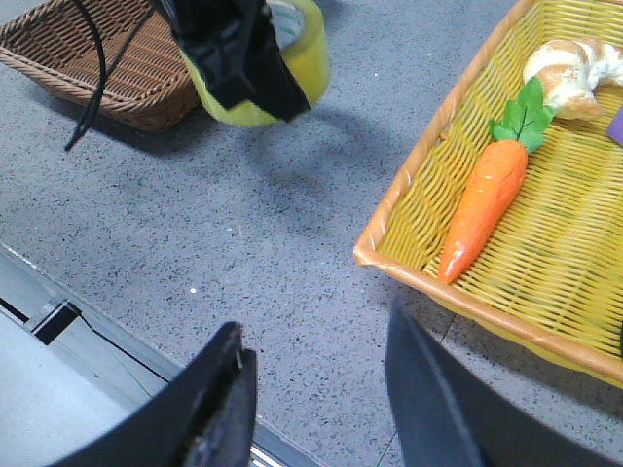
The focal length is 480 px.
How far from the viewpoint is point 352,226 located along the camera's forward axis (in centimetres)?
40.0

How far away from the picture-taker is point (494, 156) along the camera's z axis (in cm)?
38.1

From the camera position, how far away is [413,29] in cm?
59.5

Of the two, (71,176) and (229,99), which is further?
(71,176)

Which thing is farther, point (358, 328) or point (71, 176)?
point (71, 176)

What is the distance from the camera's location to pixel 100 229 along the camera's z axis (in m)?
0.414

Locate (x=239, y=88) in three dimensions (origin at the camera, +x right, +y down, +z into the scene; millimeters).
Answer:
(-37, -72, 259)

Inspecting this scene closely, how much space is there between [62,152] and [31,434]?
0.815 metres

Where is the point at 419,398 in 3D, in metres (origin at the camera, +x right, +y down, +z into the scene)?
(0.021, 0.034, 0.092)

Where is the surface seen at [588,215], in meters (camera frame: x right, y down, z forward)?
(0.222, -0.005, 0.384)

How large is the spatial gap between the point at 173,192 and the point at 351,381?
0.770 feet

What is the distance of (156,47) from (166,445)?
59.3 centimetres

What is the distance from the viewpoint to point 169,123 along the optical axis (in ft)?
1.566

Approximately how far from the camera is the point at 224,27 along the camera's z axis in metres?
0.263

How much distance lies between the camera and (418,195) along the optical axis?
0.348 meters

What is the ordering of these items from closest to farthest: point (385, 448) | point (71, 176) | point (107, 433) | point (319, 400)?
1. point (107, 433)
2. point (385, 448)
3. point (319, 400)
4. point (71, 176)

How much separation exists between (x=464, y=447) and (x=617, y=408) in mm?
295

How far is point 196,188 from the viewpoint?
0.439 meters

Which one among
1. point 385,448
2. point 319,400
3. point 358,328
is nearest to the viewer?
point 385,448

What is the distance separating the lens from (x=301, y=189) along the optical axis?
0.431m

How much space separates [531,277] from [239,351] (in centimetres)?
30.7

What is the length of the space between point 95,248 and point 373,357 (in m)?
0.243
